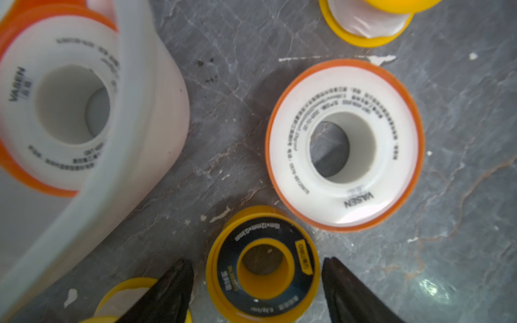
The horizontal direction the black-faced yellow spool @ (262,268) must move in the image to reach the orange-and-white spool @ (343,145) is right.
The answer for where the orange-and-white spool @ (343,145) is vertically in the image relative to the black-faced yellow spool @ (262,268) is up.
